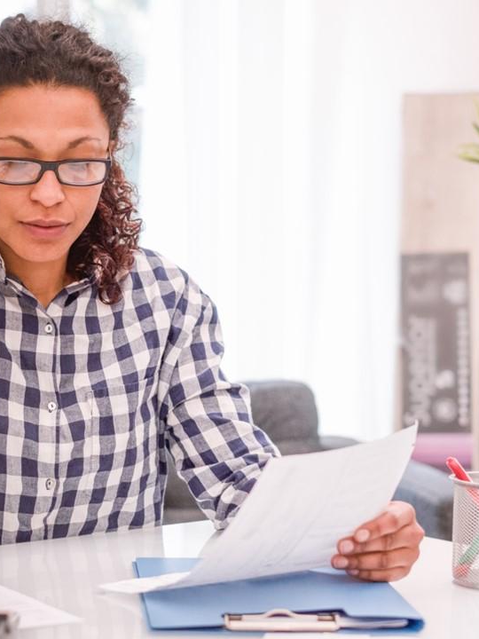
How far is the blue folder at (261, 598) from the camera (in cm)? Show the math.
Edge pixels: (139, 599), (406, 599)
Physical size ≈ 25.4 cm
Apparent size = 406 − 139 = 267 px
Focal length ≈ 1070 px
Depth = focal length × physical size ÷ apparent size = 1070 × 25.4 ÷ 267 = 101.8 cm
